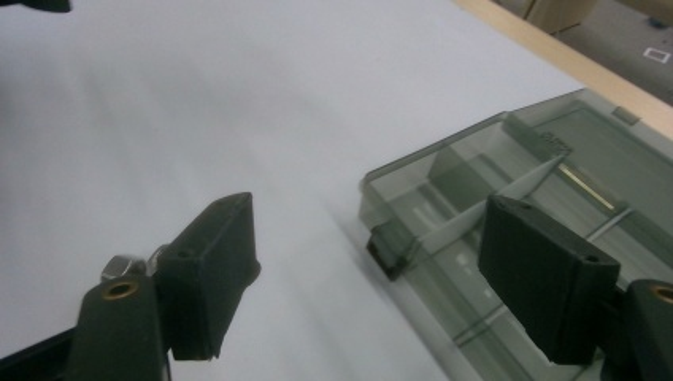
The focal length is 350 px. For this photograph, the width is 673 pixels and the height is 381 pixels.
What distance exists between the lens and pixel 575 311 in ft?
0.226

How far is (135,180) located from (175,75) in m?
0.116

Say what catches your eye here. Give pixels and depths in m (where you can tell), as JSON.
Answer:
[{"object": "nut", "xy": [119, 264], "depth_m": 0.181}, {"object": "box", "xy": [510, 181]}]

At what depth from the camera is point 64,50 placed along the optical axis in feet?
1.023

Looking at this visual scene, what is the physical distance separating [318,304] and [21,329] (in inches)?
6.09

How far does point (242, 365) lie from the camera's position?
17.4cm

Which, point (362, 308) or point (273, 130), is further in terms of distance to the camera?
point (273, 130)

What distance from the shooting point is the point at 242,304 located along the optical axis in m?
0.193

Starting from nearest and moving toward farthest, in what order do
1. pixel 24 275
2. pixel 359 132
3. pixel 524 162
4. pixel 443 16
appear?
pixel 24 275, pixel 524 162, pixel 359 132, pixel 443 16

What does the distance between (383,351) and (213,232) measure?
142 mm

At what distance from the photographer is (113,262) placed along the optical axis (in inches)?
7.13

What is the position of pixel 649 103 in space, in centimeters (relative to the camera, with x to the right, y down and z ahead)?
(33.7, -9.4, 36.6)

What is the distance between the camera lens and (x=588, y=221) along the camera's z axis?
0.737ft

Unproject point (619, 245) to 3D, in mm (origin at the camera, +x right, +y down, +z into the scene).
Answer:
(182, 34, 218)

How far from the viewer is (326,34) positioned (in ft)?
1.188

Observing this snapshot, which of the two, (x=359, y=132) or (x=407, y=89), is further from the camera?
(x=407, y=89)

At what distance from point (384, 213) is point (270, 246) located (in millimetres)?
76

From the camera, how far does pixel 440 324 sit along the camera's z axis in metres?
0.190
